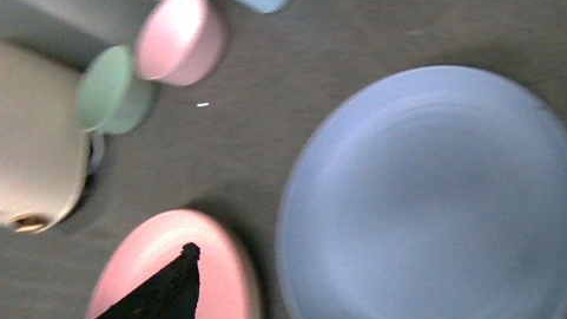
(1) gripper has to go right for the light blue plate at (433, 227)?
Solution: yes
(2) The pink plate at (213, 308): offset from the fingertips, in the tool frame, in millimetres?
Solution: 127 millimetres to the left / 245 millimetres down / 212 millimetres forward
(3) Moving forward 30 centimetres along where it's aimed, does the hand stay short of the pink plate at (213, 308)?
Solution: no
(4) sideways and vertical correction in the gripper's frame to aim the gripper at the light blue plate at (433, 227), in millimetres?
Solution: 50 millimetres to the right / 133 millimetres down
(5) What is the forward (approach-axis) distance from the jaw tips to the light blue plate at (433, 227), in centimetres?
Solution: 18 centimetres
